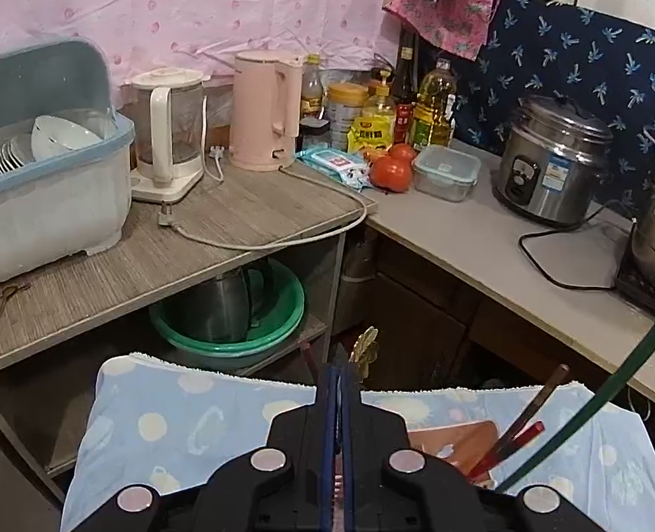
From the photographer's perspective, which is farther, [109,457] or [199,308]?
[199,308]

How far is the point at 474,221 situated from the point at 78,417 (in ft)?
3.026

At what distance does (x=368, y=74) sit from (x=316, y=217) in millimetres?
631

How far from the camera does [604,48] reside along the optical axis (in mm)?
829

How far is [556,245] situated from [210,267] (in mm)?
699

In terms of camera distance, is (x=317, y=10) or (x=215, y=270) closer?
(x=215, y=270)

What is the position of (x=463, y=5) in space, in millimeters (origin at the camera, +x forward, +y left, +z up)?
(1000, -374, 722)

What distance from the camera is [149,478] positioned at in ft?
1.266

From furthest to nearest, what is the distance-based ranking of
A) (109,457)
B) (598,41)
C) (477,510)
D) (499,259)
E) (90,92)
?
(598,41) → (499,259) → (90,92) → (109,457) → (477,510)

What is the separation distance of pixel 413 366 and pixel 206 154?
2.385 ft

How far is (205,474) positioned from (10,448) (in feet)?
1.465

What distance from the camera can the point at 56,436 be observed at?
2.232ft

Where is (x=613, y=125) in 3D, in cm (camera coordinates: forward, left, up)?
(90.3, -74.3, 36.5)

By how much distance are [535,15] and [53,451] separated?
1527 millimetres

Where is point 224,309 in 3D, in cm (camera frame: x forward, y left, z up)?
(86.3, 21.1, -8.9)

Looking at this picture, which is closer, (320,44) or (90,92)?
(90,92)

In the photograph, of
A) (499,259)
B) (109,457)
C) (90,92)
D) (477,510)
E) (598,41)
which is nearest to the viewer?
(477,510)

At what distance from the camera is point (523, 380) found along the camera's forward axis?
846 millimetres

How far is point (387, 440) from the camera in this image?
8.9cm

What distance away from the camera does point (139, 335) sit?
857 millimetres

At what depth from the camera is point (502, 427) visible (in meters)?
0.468

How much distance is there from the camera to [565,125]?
771 mm

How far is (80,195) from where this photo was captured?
0.516m
